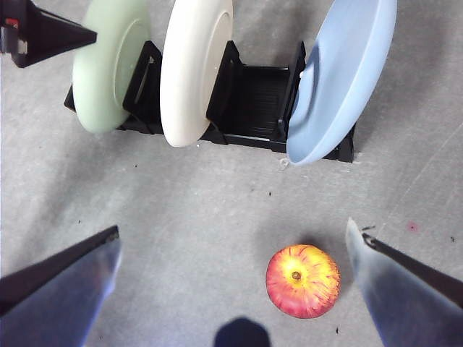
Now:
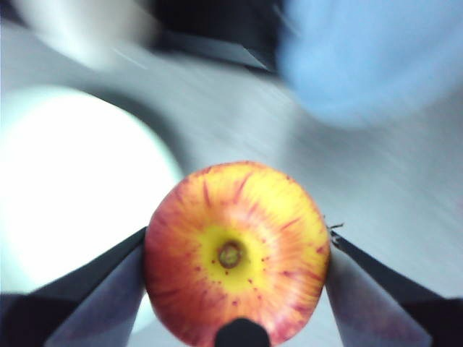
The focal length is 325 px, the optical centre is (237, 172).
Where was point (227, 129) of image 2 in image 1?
[250, 181]
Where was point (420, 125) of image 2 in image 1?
[371, 172]
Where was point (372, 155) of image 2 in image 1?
[342, 192]
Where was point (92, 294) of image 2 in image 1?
on the gripper
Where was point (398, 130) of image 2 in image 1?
[357, 176]
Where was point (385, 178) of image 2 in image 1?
[352, 207]
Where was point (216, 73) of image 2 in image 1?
[244, 148]
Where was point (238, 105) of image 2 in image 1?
[257, 166]
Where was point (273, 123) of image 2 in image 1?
[278, 176]
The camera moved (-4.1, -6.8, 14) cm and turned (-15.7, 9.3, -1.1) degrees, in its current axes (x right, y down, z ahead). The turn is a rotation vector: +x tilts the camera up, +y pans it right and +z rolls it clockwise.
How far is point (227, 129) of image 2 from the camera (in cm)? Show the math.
Same point in image 1: (250, 181)
Lens distortion: small
Corrected for the turn = (250, 181) rotated by (15.7, -9.3, 1.1) degrees = (197, 90)
Parallax in y = 90 − 129 = -39 px
Pixels from centre = 90 − 172 = -82 px
Depth = (focal length × move down − pixels from centre × move ahead) / parallax = (325 × (-6.8) − (-82) × 14) / (-39) = (-2210 − (-1148)) / (-39) = -1062 / (-39) = 27.2 cm
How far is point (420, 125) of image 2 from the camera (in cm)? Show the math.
Same point in image 1: (371, 172)
Lens distortion: small
Corrected for the turn = (371, 172) rotated by (15.7, -9.3, 1.1) degrees = (317, 85)
Parallax in x = 317 − 420 = -103 px
Pixels from centre = 317 − 237 = 80 px
Depth = (focal length × move right − pixels from centre × move ahead) / parallax = (325 × (-4.1) − 80 × 14) / (-103) = (-1332.5 − 1120) / (-103) = -2452.5 / (-103) = 23.8 cm
